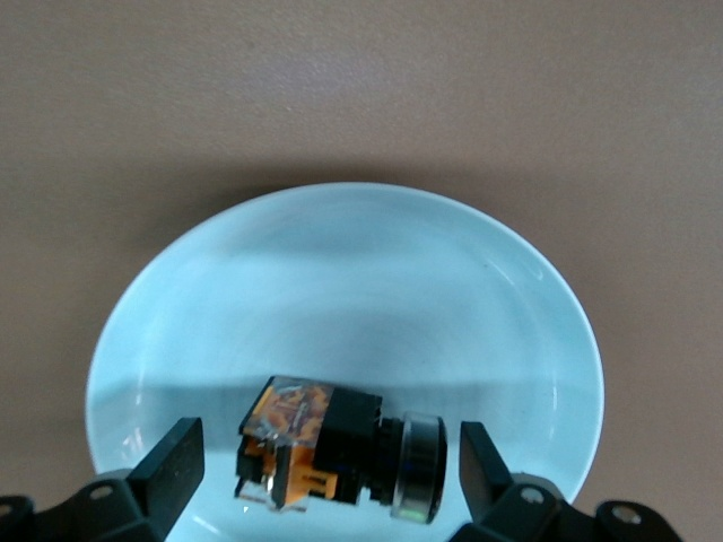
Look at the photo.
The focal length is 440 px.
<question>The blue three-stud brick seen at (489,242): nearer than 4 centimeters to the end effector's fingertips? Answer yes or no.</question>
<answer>I don't see a blue three-stud brick.</answer>
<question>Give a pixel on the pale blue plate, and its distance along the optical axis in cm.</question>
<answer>(339,281), 16 centimeters</answer>
